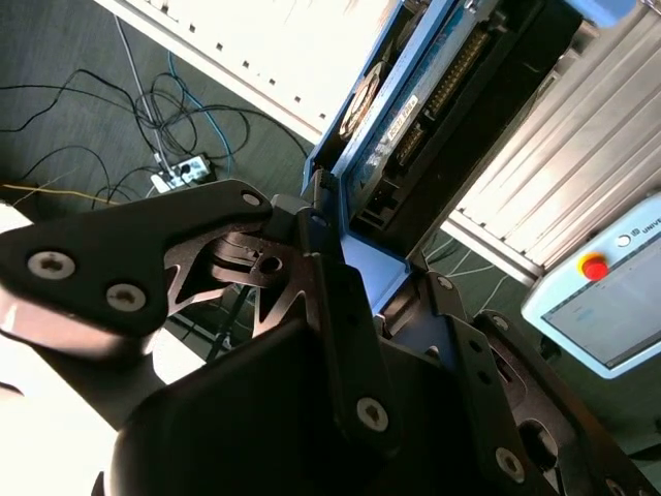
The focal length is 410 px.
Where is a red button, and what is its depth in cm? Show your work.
Pixel: (595, 269)
Endpoints: (583, 273), (606, 265)
Span in the image = √((606 − 583)² + (273 − 265)²) = 24 px
True span ≈ 3.1 cm
Distance = focal length × true span ÷ span in the image = 410 × 3.1 ÷ 24 = 53.0 cm
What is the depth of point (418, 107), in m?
0.122
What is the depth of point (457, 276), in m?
1.639
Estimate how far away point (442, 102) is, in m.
0.119
